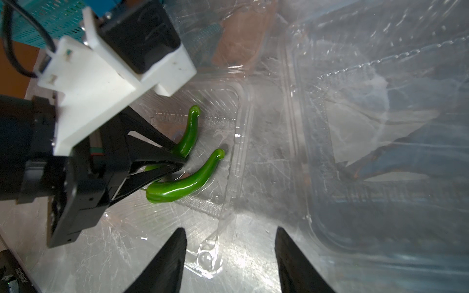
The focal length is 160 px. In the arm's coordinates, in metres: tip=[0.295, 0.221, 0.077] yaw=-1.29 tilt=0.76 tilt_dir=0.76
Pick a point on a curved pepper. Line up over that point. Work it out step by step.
Curved pepper: pixel (162, 191)
Spot straight below the gripper: (259, 214)
Offset right in the image ≈ -0.100 m
Offset up in the image ≈ 0.017 m
Image right, in the arm's axes = (cos(yaw), sin(yaw)) = (cos(-1.29), sin(-1.29)) = (0.277, -0.961)
Image up, in the arm's axes = (-sin(yaw), cos(yaw)) = (0.961, 0.277)
Move = offset right × image right + offset up × image up = -0.100 × (0.277, -0.961) + 0.017 × (0.961, 0.277) = (-0.011, 0.101) m
Goal = tip + move = (0.295, 0.221) + (-0.011, 0.101) = (0.284, 0.322) m
Length of the move = √((-0.011)² + 0.101²) = 0.102 m
Lined up already (within 0.02 m)? 0.102 ≥ 0.02, so no
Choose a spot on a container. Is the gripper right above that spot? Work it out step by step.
Container: pixel (377, 58)
Spot straight below the gripper: (259, 214)
Offset right in the image ≈ 0.104 m
Offset up in the image ≈ 0.122 m
Image right, in the arm's axes = (cos(yaw), sin(yaw)) = (cos(-1.29), sin(-1.29)) = (0.277, -0.961)
Image up, in the arm's axes = (-sin(yaw), cos(yaw)) = (0.961, 0.277)
Move = offset right × image right + offset up × image up = 0.104 × (0.277, -0.961) + 0.122 × (0.961, 0.277) = (0.146, -0.066) m
Goal = tip + move = (0.295, 0.221) + (0.146, -0.066) = (0.441, 0.155) m
Length of the move = √(0.146² + (-0.066)²) = 0.160 m
Lined up (within 0.02 m)? 0.160 ≥ 0.02, so no
